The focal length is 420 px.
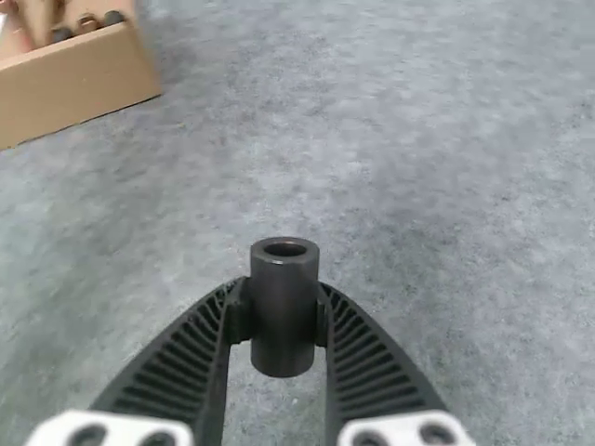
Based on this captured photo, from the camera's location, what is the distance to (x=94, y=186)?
30.5cm

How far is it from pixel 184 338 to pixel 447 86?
304 mm

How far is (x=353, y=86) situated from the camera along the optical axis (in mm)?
334

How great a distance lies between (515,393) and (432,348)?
0.171 ft

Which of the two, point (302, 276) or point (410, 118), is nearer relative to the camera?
point (302, 276)

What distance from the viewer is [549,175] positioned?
30.2cm

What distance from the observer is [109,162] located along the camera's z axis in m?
0.312

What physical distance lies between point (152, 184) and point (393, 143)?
18.0 centimetres

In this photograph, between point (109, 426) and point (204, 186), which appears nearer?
point (109, 426)

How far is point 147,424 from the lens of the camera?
0.241 feet

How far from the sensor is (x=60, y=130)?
12.77 inches

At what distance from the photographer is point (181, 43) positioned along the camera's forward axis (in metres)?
0.355

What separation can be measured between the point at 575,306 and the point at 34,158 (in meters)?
0.391

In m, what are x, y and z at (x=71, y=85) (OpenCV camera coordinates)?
(-0.163, -0.096, 0.292)

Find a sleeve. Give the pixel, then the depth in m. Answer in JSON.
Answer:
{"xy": [284, 280], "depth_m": 0.116}

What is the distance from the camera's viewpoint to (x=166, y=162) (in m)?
0.311

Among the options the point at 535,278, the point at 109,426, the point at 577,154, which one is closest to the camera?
the point at 109,426

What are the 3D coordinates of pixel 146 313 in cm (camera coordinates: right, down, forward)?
(-10.3, 5.8, 27.0)
